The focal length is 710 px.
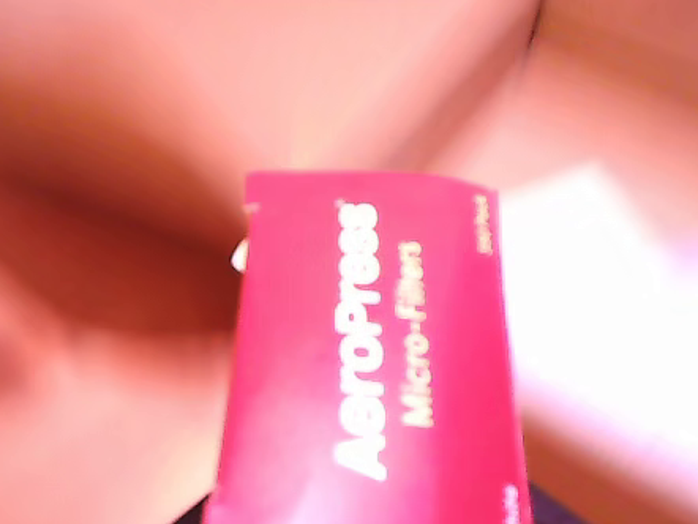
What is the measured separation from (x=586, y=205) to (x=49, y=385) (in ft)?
0.819

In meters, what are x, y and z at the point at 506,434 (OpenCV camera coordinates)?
(0.019, 0.021, 0.084)

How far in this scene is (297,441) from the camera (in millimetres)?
80

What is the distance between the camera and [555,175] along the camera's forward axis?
35.6 centimetres

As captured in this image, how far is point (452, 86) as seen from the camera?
0.315 meters

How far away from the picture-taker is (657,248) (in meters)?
0.328

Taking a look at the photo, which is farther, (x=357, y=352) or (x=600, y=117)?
(x=600, y=117)

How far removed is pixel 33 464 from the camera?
0.248 meters

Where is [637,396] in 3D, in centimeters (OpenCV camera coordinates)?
(11.2, 5.3, 27.6)

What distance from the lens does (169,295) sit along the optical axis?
0.301 m

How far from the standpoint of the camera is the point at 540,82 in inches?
15.77

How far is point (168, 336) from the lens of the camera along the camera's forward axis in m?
0.287

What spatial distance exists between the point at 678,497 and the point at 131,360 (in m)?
0.209

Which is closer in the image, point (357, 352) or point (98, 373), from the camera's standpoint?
point (357, 352)

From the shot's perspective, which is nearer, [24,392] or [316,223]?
[316,223]

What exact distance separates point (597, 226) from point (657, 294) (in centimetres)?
4.3

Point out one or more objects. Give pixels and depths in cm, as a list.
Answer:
- red carton [368, 396]: 8.4 cm

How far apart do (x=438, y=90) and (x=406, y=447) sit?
0.797ft
